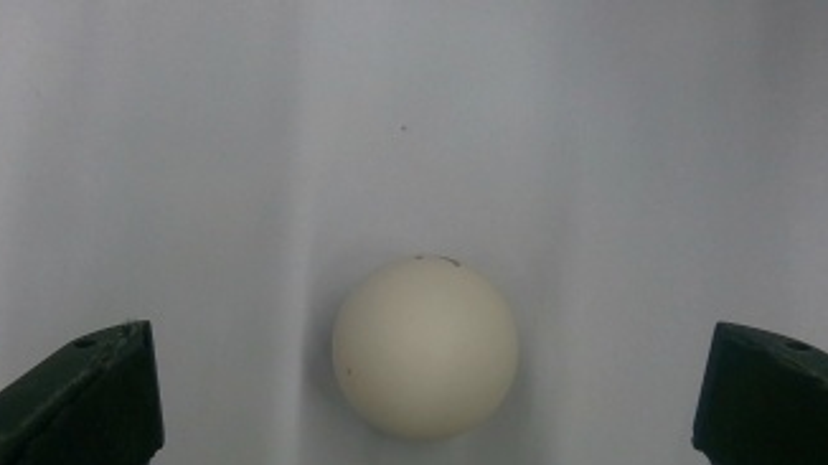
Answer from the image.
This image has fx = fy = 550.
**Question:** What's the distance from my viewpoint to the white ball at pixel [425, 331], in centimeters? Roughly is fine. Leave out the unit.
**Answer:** 11

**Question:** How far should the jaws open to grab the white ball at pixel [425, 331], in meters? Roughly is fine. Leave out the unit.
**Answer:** 0.04

